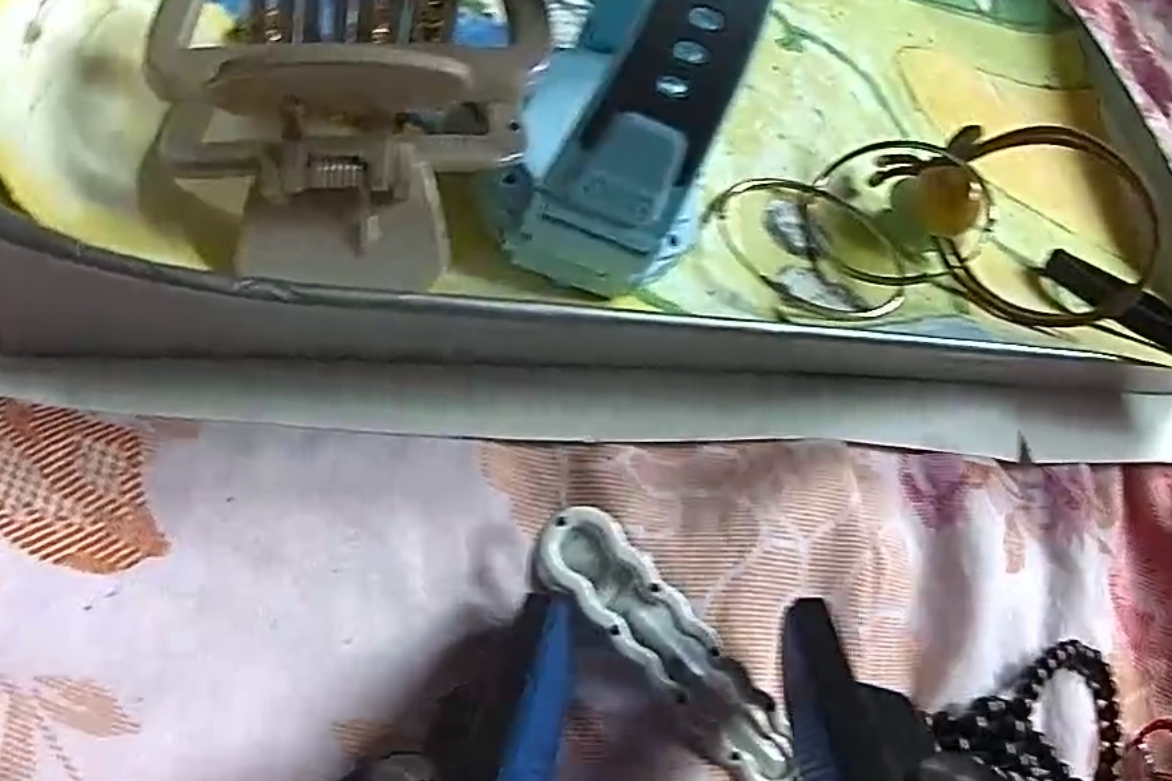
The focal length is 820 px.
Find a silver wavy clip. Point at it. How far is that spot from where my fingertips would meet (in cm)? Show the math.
Where the fingertips would meet: at (672, 629), depth ≈ 13.1 cm
Silver wavy clip: at (647, 644), depth ≈ 12.2 cm
Ahead = object depth - fingertip depth = 12.2 - 13.1 = -0.9 cm
Right of the fingertips ≈ -0.4 cm
Down from the fingertips ≈ 0.0 cm
Total distance = √(ahead² + right² + down²) = √((-0.9)² + (-0.4)² + 0.0²) = 1.0 cm
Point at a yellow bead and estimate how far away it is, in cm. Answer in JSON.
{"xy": [933, 201], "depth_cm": 18.8}
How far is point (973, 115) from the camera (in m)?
0.261
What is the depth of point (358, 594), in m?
0.107
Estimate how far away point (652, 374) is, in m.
0.145
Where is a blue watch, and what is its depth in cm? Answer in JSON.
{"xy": [661, 75], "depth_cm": 11.6}
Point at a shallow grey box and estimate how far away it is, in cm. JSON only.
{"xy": [448, 339], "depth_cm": 11.6}
